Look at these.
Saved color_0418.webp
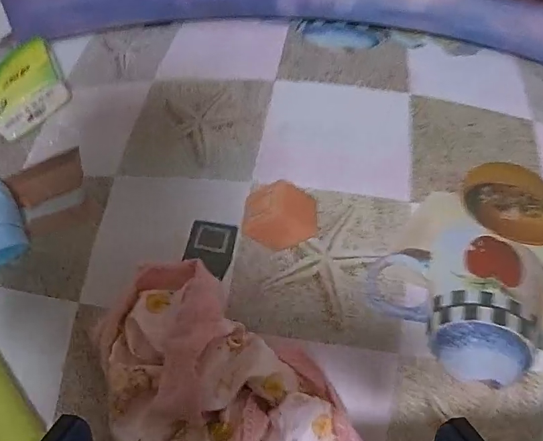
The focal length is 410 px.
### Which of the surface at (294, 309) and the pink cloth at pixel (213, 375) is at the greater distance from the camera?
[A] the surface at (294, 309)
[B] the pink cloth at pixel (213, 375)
A

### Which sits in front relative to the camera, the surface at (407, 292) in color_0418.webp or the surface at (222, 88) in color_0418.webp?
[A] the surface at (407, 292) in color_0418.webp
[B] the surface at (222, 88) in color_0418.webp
A

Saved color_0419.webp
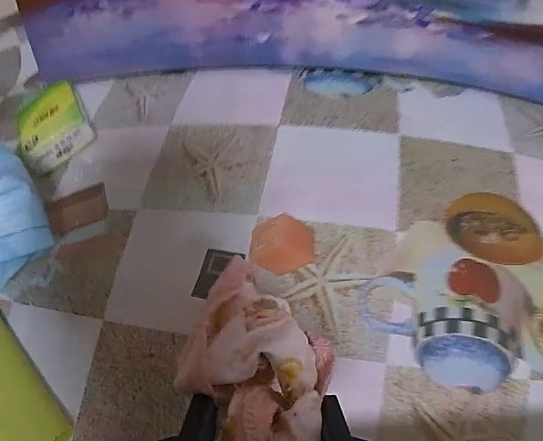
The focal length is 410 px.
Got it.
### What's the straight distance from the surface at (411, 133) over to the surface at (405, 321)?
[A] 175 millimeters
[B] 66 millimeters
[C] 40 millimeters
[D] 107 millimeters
D

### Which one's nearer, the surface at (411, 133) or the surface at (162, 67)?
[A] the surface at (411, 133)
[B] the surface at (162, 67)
A

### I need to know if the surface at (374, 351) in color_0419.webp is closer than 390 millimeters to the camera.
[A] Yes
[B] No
A

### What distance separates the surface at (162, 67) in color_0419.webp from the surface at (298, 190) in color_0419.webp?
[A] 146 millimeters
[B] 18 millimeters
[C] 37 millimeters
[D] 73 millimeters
A

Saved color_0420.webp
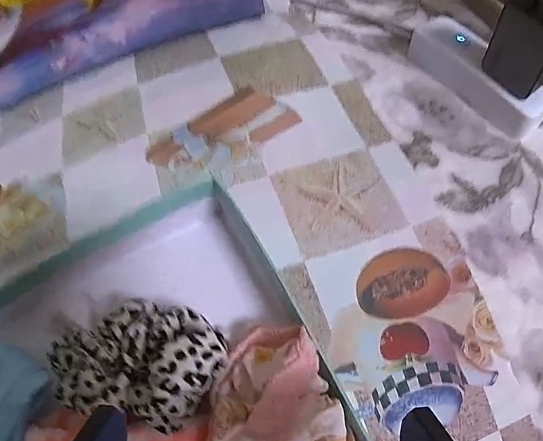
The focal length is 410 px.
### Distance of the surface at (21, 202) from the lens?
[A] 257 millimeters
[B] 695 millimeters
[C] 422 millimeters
A

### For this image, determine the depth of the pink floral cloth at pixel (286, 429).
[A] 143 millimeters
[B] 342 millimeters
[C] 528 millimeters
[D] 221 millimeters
A

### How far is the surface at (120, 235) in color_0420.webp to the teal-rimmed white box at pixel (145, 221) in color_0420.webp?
16 millimeters.

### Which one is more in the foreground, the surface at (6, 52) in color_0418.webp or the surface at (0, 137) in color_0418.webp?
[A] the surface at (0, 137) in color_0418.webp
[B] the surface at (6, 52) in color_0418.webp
A

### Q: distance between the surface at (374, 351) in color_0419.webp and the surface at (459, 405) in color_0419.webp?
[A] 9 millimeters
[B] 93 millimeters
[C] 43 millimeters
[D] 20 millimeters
C

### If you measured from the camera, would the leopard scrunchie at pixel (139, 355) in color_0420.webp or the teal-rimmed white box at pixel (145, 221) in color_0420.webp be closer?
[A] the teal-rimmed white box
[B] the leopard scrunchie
B

